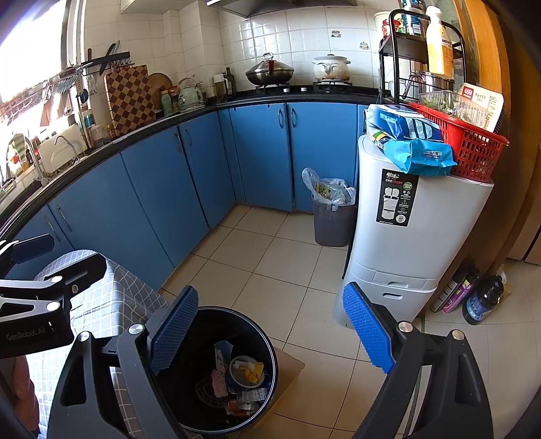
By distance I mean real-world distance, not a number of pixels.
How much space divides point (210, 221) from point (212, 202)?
0.127 metres

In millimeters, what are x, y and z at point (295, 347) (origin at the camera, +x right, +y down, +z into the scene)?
(102, 475, 742)

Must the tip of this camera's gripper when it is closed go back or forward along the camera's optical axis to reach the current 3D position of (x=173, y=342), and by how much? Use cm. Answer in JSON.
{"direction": "back", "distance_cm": 5.1}

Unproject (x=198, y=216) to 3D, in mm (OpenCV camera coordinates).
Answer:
(-436, -82, 1211)

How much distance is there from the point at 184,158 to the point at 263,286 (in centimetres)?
79.0

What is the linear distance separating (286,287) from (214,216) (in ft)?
2.276

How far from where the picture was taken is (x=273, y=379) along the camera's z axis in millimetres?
231

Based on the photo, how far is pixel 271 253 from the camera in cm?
117.9

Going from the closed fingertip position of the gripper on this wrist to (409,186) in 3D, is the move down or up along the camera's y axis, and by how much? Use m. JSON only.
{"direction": "up", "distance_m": 0.125}

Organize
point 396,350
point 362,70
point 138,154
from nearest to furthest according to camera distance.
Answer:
point 396,350 < point 138,154 < point 362,70

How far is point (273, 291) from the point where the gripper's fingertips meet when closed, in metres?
0.891

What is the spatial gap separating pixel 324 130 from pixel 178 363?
115.0cm

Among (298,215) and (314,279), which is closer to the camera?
(314,279)

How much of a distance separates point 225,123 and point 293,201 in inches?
26.84

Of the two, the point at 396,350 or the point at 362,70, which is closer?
the point at 396,350

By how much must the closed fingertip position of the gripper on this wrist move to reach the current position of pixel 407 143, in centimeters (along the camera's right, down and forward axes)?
(23.5, -18.6, 14.9)

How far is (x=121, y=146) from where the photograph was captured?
0.650m

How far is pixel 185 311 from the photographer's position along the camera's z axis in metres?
0.096

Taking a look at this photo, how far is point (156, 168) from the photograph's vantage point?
855mm

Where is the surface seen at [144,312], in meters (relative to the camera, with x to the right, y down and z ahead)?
(-0.234, 0.155, 0.314)

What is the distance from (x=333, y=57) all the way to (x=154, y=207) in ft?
4.284

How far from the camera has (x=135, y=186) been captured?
765mm

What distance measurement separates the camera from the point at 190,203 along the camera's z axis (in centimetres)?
112.5

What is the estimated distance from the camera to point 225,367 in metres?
0.391

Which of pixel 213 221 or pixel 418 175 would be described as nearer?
pixel 418 175

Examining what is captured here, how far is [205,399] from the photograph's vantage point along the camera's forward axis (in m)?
0.332

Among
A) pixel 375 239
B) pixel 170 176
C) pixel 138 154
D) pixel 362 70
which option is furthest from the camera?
pixel 362 70
